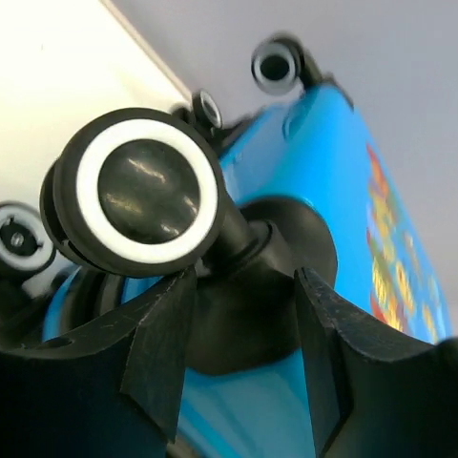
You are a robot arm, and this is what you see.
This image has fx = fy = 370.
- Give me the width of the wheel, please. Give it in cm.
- It measures about 5.1cm.
